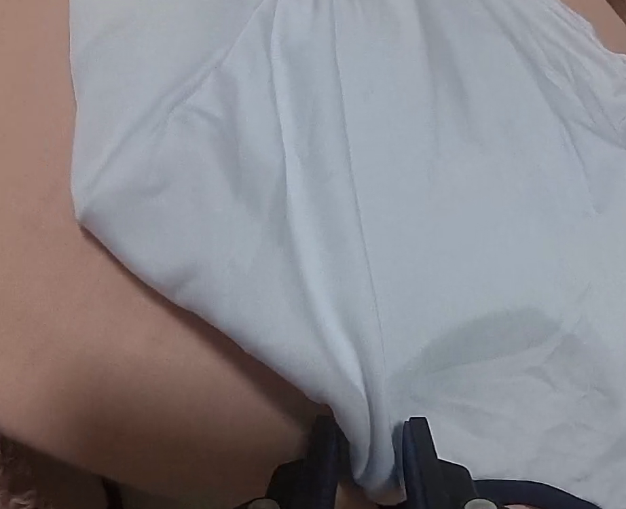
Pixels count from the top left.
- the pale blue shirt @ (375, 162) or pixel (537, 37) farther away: pixel (537, 37)
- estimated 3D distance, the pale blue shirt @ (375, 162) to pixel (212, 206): 5.9 cm
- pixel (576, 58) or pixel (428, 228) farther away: pixel (576, 58)
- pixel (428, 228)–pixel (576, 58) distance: 27.8 cm
